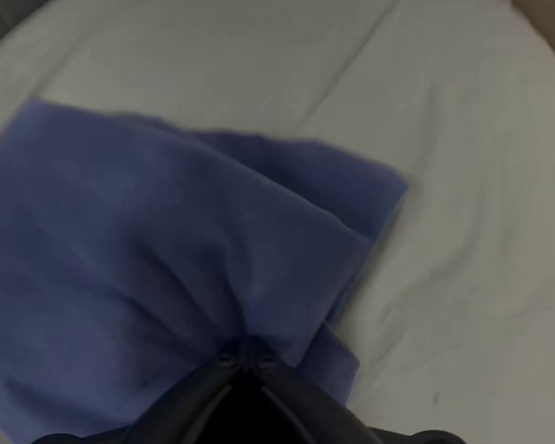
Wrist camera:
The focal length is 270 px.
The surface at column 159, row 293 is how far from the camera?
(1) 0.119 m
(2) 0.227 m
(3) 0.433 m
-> (1) 0.119 m
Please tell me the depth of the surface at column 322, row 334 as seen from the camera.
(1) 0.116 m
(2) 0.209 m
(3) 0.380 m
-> (1) 0.116 m
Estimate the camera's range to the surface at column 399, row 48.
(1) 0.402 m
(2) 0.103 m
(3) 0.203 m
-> (3) 0.203 m
